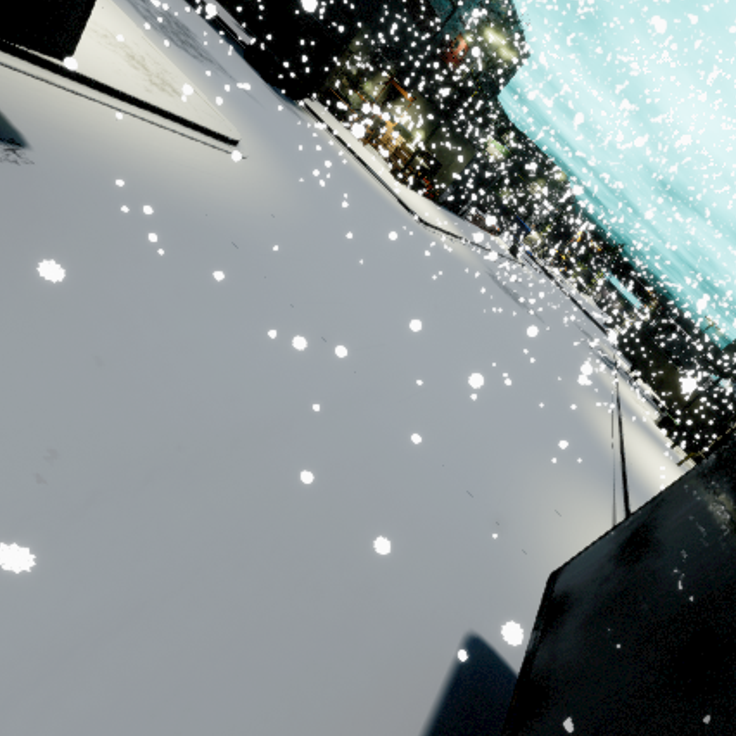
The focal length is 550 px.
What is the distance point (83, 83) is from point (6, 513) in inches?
419

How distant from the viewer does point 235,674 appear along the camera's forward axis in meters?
4.57

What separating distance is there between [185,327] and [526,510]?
24.5ft

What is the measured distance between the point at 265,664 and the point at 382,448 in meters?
4.62

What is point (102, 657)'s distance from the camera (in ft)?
13.4

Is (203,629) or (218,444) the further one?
(218,444)

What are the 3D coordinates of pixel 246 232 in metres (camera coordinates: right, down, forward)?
(-2.50, -2.83, 12.35)

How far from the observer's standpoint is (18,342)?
591 cm

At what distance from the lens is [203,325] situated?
8376mm

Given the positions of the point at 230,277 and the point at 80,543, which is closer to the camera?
the point at 80,543

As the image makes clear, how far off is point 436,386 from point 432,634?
24.0 ft

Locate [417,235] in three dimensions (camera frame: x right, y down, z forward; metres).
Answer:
(2.57, -6.45, 27.71)

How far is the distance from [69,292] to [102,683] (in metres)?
4.62

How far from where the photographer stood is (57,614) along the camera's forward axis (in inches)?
163

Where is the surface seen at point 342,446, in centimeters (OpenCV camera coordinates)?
(-34, 121, 836)

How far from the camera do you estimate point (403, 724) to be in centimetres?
519

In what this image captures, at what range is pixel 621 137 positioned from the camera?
39.4ft

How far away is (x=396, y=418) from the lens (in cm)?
1030

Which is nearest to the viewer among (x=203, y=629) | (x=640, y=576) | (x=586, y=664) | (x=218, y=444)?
(x=586, y=664)

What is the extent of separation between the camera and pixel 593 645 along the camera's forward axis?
409 centimetres

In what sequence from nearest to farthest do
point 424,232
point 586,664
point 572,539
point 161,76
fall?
point 586,664, point 572,539, point 161,76, point 424,232

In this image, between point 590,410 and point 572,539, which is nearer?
point 572,539

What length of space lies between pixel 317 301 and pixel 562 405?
44.0 feet
